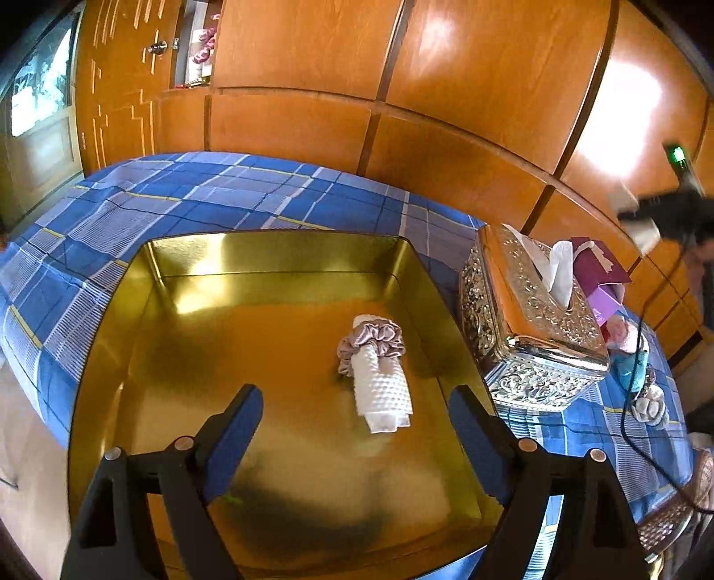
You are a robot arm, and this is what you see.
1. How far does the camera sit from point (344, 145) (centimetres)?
~48.1 centimetres
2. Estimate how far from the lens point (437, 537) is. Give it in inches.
~5.5 inches
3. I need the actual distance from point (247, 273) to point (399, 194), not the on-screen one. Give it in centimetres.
~33.9 centimetres
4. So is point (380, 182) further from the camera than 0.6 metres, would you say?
No
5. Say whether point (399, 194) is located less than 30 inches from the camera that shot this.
Yes
